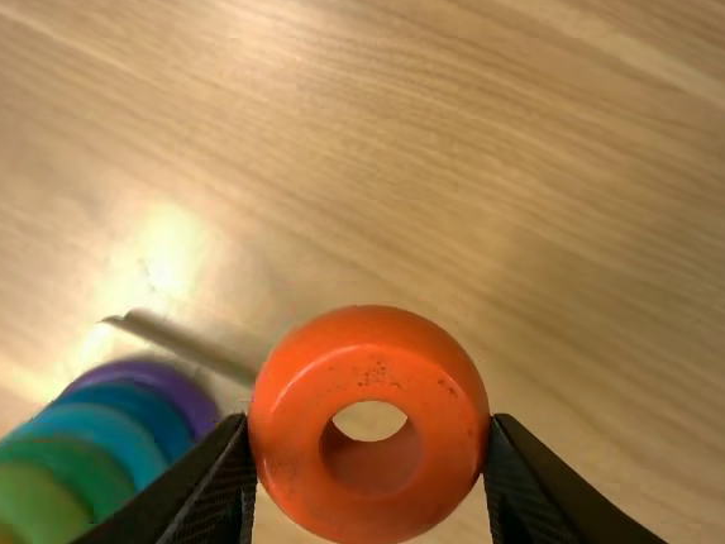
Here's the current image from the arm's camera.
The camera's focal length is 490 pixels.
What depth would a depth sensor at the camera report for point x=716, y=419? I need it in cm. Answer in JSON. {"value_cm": 24.2}
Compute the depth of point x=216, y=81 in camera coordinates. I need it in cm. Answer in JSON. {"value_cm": 23.9}
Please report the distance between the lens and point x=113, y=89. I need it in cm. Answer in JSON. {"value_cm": 24.0}
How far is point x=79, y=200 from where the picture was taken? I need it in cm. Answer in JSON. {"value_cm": 24.3}
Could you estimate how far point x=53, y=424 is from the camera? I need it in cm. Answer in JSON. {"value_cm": 16.4}
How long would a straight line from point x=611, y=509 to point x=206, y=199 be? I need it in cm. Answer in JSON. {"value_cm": 22.1}
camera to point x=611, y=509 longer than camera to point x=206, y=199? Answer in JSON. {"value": false}
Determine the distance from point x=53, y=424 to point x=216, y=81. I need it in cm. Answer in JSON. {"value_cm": 16.6}
